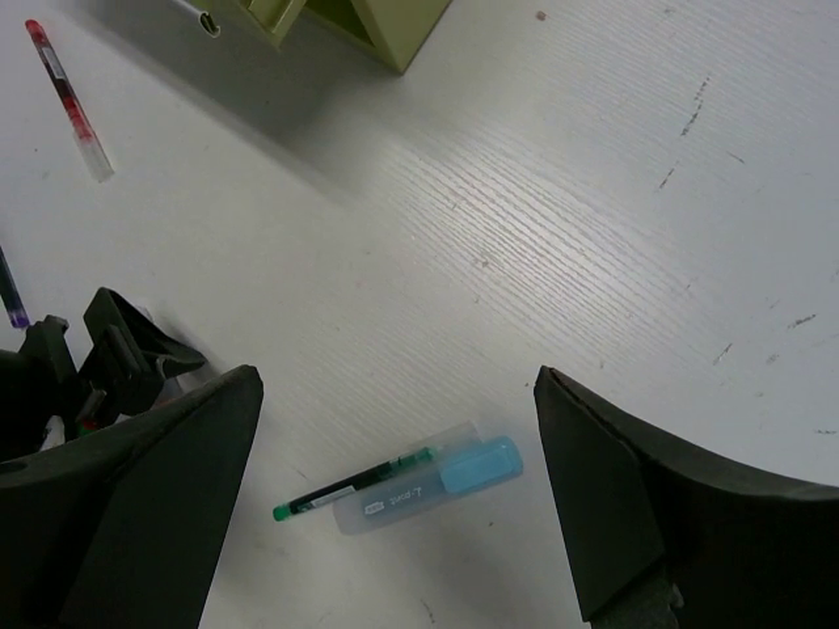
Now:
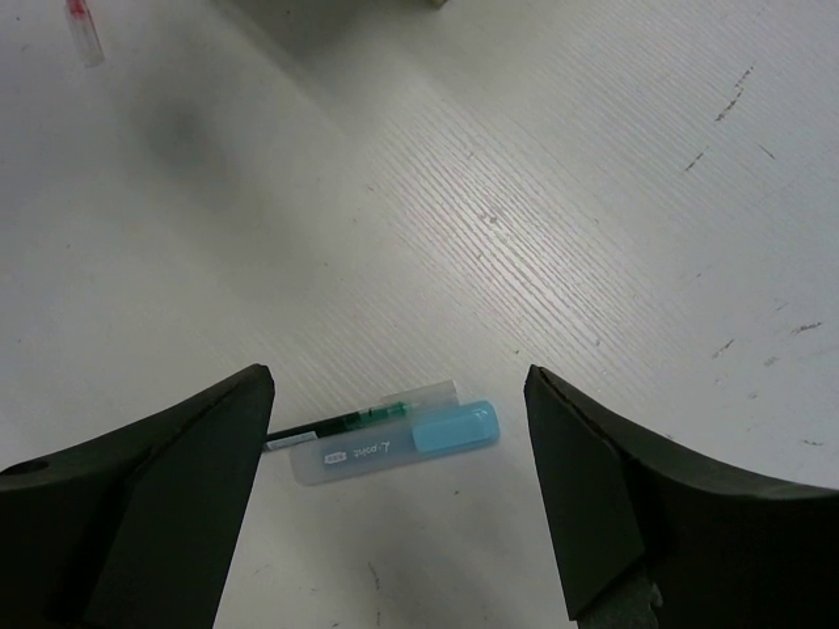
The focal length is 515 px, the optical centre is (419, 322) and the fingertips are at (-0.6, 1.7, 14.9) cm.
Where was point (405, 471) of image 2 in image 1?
[440, 511]
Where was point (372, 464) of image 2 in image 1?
[408, 509]
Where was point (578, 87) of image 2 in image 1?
[545, 125]
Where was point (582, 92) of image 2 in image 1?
[549, 129]
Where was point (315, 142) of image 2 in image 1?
[310, 218]
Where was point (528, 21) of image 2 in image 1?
[488, 71]
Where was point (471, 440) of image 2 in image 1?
[496, 475]
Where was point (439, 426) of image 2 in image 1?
[465, 466]
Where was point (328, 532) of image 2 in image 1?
[378, 576]
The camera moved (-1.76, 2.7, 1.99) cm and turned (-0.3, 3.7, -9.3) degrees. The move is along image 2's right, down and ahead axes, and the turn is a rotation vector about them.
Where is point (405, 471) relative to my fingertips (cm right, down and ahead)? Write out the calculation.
Match in image 1: (440, 511)
Lens distortion: small
With the camera's turn undone = (440, 511) rotated by (0.3, -3.7, 9.3) degrees = (376, 506)
Parallax in y = 506 − 471 = 35 px
Pixels from centre = 506 − 322 = 184 px
Depth = (focal length × move down − pixels from centre × move ahead) ÷ parallax = (515 × 2.7 − 184 × 1.99) ÷ 35 = (1390.5 − 366.16) ÷ 35 = 1024.34 ÷ 35 = 29.3 cm
Right of the camera = (x − centre x) × depth ÷ focal length = (405 − 419) × 29.3 ÷ 515 = -0.8 cm
Down from the camera = (y − centre y) × depth ÷ focal length = (471 − 322) × 29.3 ÷ 515 = 8.5 cm
From the fingertips = (right, down, depth) − fingertips = (-0.8, 8.5, 29.3) − (-0.6, 1.7, 14.9) = (-0.2, 6.8, 14.4) cm
Between the fingers? no
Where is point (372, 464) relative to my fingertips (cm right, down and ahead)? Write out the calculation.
Match in image 1: (408, 509)
Lens distortion: small
With the camera's turn undone = (408, 509) rotated by (0.3, -3.7, 9.3) degrees = (345, 500)
Parallax in y = 500 − 464 = 36 px
Pixels from centre = 500 − 322 = 178 px
Depth = (focal length × move down − pixels from centre × move ahead) ÷ parallax = (515 × 2.7 − 178 × 1.99) ÷ 36 = (1390.5 − 354.22) ÷ 36 = 1036.28 ÷ 36 = 28.8 cm
Right of the camera = (x − centre x) × depth ÷ focal length = (372 − 419) × 28.8 ÷ 515 = -2.6 cm
Down from the camera = (y − centre y) × depth ÷ focal length = (464 − 322) × 28.8 ÷ 515 = 7.9 cm
From the fingertips = (right, down, depth) − fingertips = (-2.6, 7.9, 28.8) − (-0.6, 1.7, 14.9) = (-2.0, 6.2, 13.9) cm
Between the fingers? no
